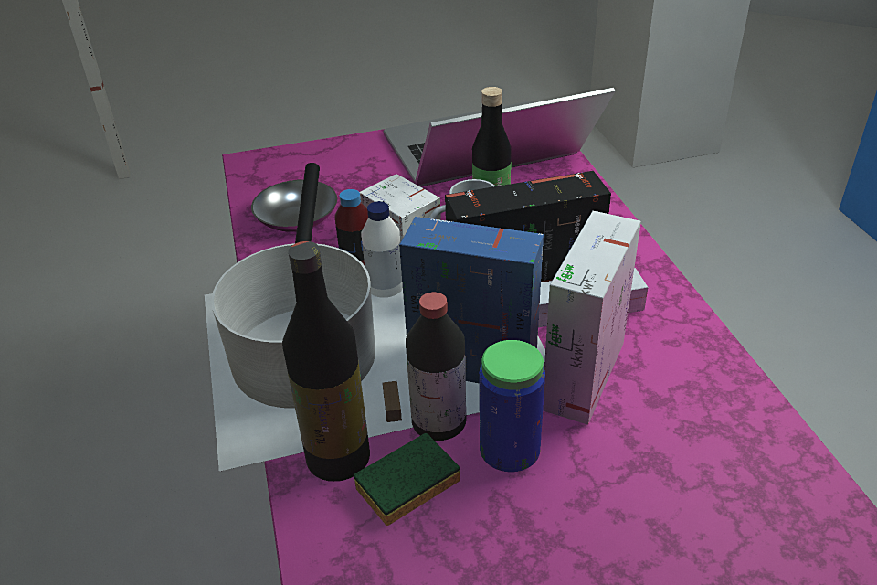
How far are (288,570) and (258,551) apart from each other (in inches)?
35.71

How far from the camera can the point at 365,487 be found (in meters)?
0.92

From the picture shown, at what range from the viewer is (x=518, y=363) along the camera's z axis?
0.89m

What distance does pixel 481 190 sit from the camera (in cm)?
113.6

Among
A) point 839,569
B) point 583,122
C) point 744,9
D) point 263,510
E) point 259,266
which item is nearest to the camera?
point 839,569

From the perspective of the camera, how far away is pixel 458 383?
95.4 cm

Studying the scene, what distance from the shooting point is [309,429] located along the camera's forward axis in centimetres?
91.0

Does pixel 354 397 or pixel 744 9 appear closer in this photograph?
pixel 354 397

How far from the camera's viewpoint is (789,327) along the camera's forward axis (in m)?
2.19

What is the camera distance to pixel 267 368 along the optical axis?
1.01 metres

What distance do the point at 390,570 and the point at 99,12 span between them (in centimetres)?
409.7

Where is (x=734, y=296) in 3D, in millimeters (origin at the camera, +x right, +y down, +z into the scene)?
(817, 11, 2301)

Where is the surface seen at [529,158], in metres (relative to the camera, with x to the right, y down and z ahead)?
(0.162, -0.238, 1.480)

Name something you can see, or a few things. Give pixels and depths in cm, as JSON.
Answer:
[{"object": "laptop", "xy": [522, 125], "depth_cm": 135.1}, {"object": "box", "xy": [475, 281], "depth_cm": 96.9}]

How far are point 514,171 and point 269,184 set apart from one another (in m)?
0.44

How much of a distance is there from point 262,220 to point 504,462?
23.79 inches

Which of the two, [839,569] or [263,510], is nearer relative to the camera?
[839,569]

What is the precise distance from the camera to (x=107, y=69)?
364.9cm
